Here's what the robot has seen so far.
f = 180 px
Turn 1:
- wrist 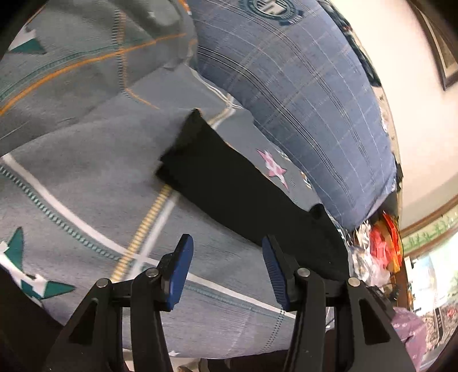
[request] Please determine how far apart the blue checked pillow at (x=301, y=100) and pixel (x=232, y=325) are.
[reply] 50.4 centimeters
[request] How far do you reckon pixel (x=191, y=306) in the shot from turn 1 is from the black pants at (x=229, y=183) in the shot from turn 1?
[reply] 14.4 centimeters
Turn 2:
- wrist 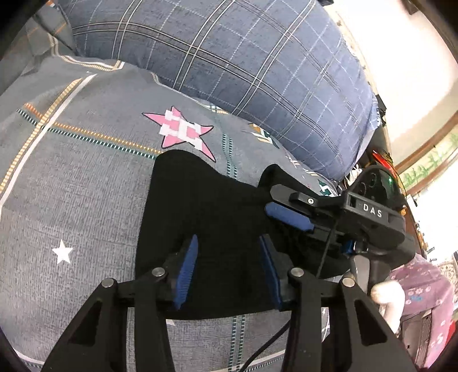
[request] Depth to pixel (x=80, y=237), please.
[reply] 8.2 centimeters
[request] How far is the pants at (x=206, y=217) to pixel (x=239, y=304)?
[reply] 7.9 centimeters
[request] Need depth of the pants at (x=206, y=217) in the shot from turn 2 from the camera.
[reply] 14.2 centimeters
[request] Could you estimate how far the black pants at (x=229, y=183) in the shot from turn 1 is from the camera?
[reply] 21.3 centimeters
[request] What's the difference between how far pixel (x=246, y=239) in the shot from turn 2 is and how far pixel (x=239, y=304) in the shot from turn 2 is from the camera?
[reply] 2.9 centimeters
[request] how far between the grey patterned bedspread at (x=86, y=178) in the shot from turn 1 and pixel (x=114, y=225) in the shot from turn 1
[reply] 4.6 centimeters
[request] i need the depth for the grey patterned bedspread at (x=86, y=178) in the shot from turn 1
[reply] 10.7 centimeters
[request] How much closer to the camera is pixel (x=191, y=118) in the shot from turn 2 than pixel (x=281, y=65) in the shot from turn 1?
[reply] 10.7 centimeters
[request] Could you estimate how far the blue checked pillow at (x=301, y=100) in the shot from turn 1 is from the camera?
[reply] 40.2 centimeters
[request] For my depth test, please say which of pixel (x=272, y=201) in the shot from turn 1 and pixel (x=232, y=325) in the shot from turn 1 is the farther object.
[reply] Pixel (x=272, y=201) in the shot from turn 1
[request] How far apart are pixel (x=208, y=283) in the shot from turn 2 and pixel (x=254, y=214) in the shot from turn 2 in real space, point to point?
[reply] 7.9 centimeters
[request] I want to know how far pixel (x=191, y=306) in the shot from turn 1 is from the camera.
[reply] 13.1 centimeters
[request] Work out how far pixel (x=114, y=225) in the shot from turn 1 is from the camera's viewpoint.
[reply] 11.4 centimeters
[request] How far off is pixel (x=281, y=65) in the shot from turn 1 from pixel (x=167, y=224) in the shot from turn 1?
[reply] 43.8 centimeters
